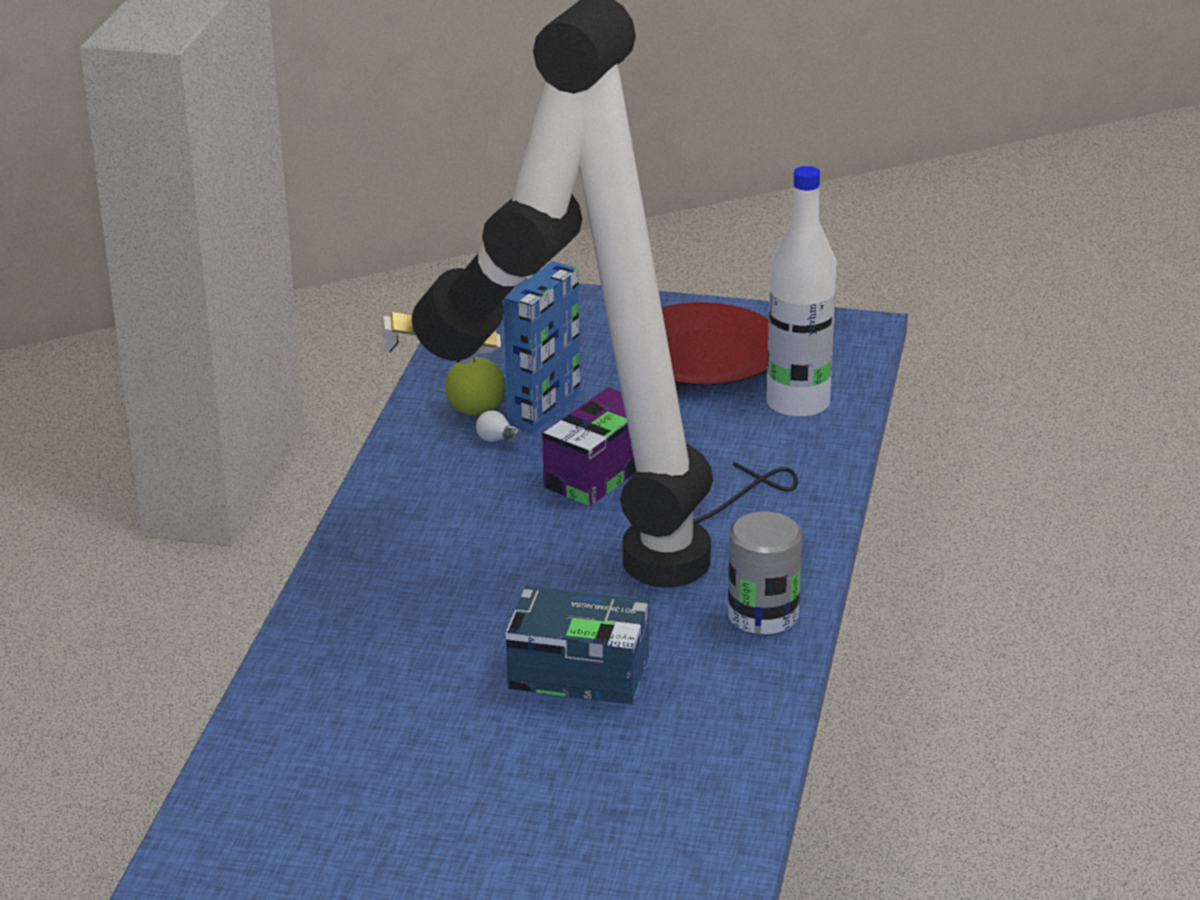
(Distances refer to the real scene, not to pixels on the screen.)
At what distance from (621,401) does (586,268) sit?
96.31 inches

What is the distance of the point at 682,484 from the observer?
261.2 cm

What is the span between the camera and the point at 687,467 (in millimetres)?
2626

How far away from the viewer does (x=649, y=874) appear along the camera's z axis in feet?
7.475

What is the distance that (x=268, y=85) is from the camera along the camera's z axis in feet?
14.192

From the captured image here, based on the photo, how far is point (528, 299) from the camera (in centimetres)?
285.2

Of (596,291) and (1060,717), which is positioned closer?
(596,291)

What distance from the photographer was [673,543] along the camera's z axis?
2653mm

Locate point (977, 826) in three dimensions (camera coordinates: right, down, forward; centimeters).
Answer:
(56.5, 56.4, 374.3)

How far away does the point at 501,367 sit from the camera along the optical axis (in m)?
3.064

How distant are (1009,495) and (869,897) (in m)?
1.118

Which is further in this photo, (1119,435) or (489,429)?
(1119,435)

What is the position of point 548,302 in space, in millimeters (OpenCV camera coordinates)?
(-59, -170, 2877)

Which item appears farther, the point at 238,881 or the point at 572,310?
the point at 572,310

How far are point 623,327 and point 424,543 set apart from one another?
0.373 m

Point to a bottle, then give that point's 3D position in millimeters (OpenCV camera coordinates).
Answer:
(801, 307), at (232, -164, 2882)

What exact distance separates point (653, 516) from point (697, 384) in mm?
432

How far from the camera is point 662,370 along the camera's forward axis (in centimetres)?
256.3
